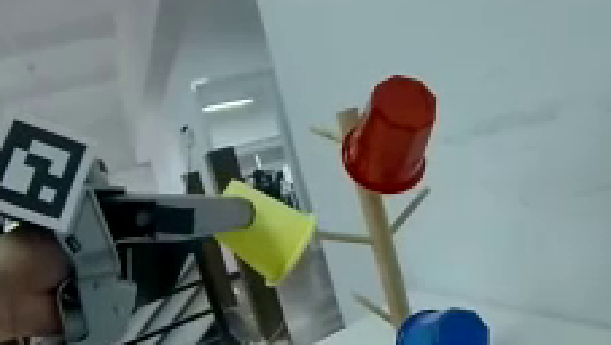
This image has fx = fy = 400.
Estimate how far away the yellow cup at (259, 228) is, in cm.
32.9
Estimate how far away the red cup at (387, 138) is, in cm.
31.9
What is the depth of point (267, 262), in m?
0.33
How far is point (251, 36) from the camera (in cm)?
376.7
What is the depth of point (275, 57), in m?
1.06
